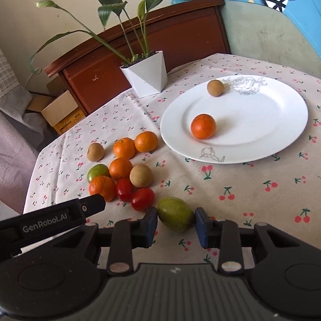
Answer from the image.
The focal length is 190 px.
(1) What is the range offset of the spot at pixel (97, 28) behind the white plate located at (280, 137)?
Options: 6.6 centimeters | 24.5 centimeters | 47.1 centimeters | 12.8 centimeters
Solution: 47.1 centimeters
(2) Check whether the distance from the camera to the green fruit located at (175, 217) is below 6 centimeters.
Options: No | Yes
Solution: No
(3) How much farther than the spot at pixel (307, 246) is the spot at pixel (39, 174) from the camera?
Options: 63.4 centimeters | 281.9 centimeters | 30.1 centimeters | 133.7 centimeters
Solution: 30.1 centimeters
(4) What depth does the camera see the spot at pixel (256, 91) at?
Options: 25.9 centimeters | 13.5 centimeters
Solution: 25.9 centimeters
